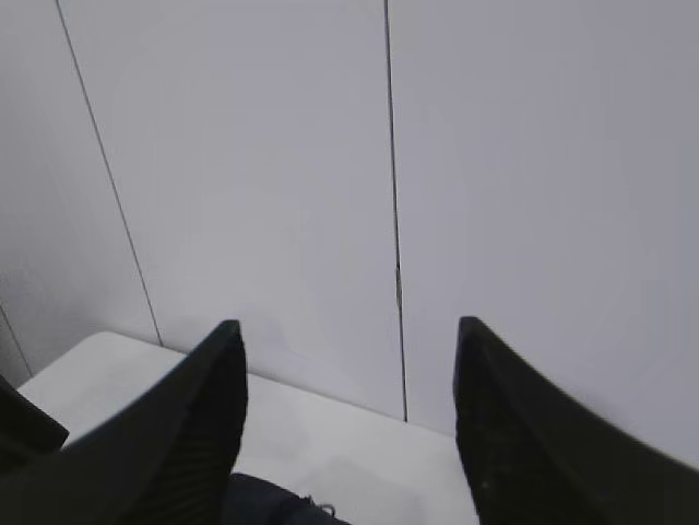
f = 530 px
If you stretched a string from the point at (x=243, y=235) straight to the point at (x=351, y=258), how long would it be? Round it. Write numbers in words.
fourteen centimetres

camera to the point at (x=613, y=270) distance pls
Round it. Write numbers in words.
forty-three centimetres

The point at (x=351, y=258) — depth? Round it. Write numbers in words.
fifty-five centimetres

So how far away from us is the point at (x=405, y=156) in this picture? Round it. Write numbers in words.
forty-seven centimetres

